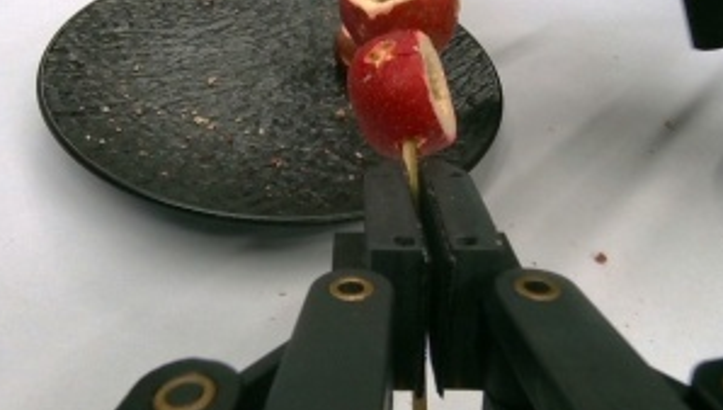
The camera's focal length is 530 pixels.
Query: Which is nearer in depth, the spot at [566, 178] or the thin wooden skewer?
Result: the thin wooden skewer
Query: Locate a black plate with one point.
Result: [185, 88]
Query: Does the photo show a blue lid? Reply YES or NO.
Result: NO
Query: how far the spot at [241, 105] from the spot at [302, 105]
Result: ~3 cm
